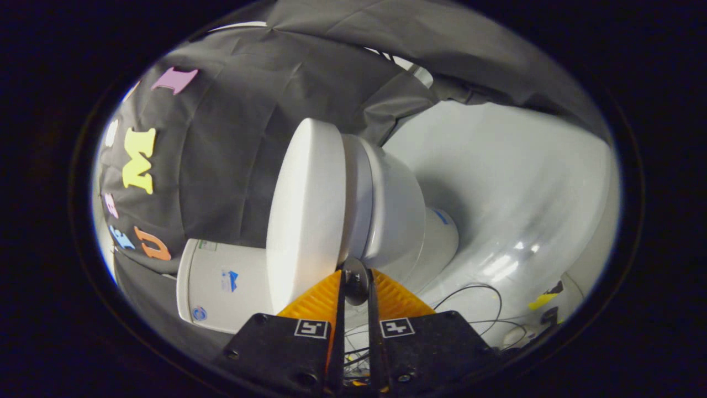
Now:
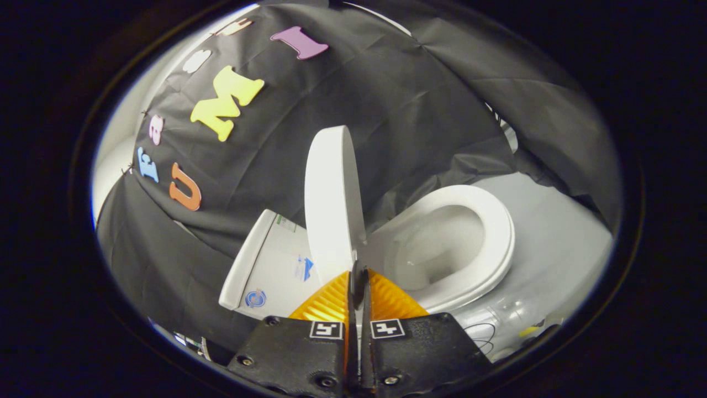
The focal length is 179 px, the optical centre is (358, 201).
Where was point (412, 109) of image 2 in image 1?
[293, 85]
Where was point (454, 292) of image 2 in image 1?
hidden
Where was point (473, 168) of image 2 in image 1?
[387, 115]
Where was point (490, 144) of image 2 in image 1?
[394, 84]
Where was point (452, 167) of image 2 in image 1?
[368, 123]
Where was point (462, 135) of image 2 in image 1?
[358, 88]
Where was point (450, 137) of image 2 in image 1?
[347, 96]
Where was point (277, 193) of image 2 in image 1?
[215, 217]
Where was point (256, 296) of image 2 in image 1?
[198, 311]
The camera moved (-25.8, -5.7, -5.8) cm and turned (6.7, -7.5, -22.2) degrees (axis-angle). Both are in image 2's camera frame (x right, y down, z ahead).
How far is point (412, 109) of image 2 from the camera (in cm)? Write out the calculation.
Match in image 1: (293, 85)
Lens distortion: too large to triangulate
Estimated depth ≈ 78.6 cm
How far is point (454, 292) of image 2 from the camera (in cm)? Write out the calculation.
Match in image 1: hidden, so can't triangulate
Estimated depth ≈ 24.9 cm
